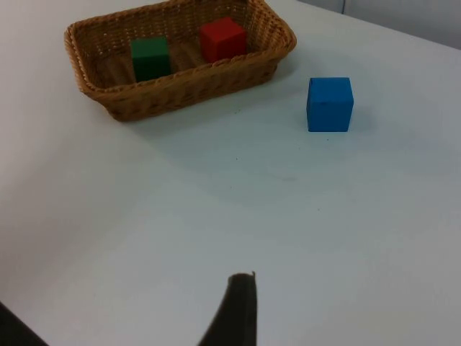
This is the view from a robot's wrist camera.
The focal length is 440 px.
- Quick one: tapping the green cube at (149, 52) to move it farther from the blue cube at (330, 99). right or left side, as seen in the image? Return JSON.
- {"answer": "right"}
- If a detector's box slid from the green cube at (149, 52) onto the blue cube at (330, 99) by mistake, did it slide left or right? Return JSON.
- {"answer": "right"}
